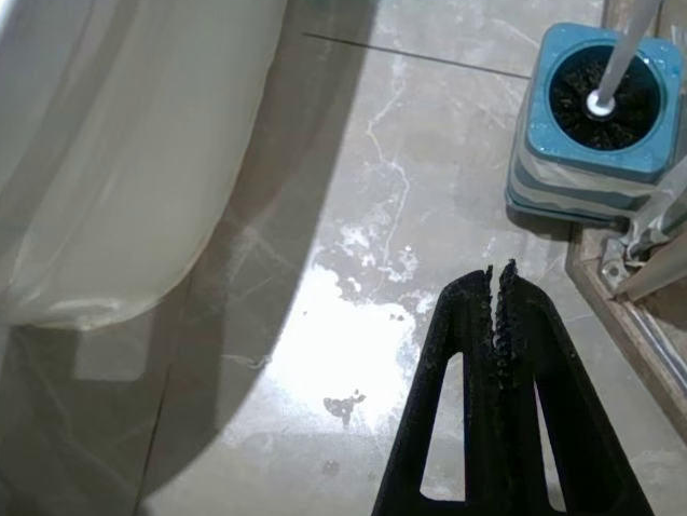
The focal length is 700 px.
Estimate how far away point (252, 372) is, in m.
0.63
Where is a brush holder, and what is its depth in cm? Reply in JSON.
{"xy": [589, 160], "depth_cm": 47.2}
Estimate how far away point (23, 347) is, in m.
0.63
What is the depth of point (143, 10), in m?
0.38
